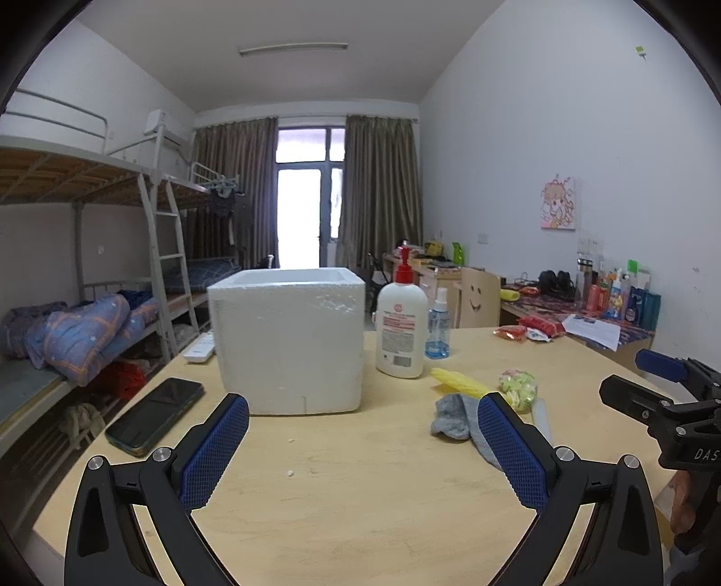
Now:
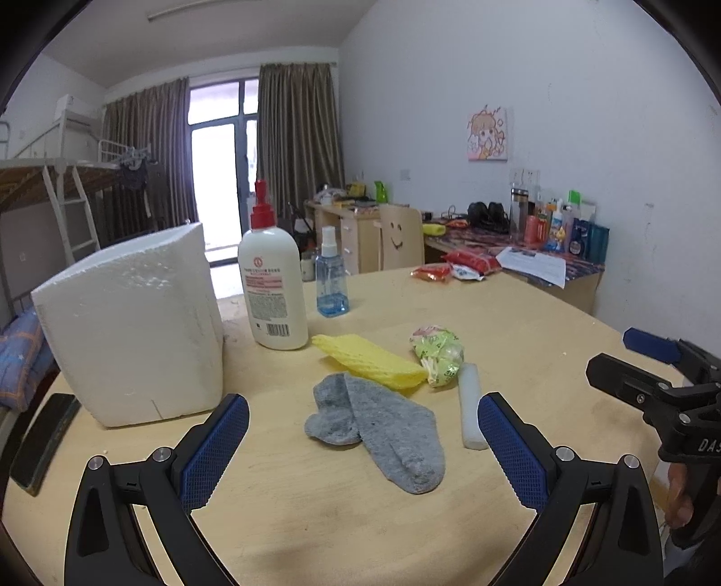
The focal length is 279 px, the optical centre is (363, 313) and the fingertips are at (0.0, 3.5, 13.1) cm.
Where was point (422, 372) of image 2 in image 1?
[509, 399]
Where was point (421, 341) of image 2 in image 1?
[507, 379]
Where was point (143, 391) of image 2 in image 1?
[298, 389]
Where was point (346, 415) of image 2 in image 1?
[460, 421]
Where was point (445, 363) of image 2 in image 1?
[525, 393]
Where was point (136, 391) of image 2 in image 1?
[292, 387]
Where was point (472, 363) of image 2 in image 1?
[541, 398]
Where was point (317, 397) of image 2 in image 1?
[438, 408]
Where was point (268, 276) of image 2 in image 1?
[404, 320]
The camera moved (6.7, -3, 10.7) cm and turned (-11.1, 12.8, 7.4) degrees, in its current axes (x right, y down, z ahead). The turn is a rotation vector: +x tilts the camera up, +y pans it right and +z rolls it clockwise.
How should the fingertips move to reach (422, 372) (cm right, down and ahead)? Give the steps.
Match in image 1: (509, 399)
Lens distortion: too large to triangulate
Depth ≈ 25.8 cm
Right of the camera ≈ 5.6 cm
Down from the camera ≈ 5.6 cm
From the fingertips = (right, down, depth) − fingertips = (5.6, 5.6, 25.8) − (0.0, 3.5, 13.1) = (5.6, 2.1, 12.7) cm
Between the fingers? no
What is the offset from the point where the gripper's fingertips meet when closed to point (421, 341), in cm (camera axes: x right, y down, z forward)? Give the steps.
Match in image 1: (507, 379)
Lens distortion: too large to triangulate
Depth ≈ 29.0 cm
Right of the camera ≈ 6.2 cm
Down from the camera ≈ 2.9 cm
From the fingertips = (right, down, depth) − fingertips = (6.2, 2.9, 29.0) − (0.0, 3.5, 13.1) = (6.2, -0.6, 15.9) cm
Between the fingers? no
